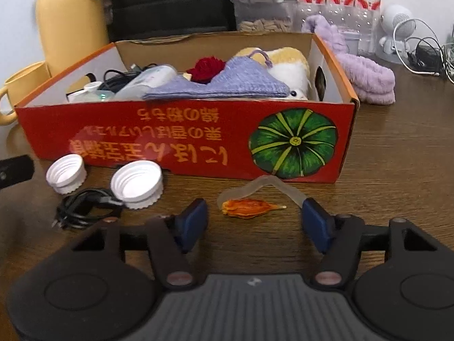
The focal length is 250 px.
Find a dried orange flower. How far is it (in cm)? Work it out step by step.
Location: (251, 207)
Endpoints: (220, 208), (284, 208)
Span in pixels = 284 − 220 = 64 px
Real span ≈ 4.4 cm
Distance = focal length × real span / span in pixels = 250 × 4.4 / 64 = 17.2 cm
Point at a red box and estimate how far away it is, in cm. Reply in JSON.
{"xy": [194, 136], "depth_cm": 17.2}
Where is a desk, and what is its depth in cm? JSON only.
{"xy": [424, 170], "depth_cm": 20.0}
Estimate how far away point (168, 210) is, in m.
0.169
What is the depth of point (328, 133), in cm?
16.0
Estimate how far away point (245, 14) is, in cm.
41.3
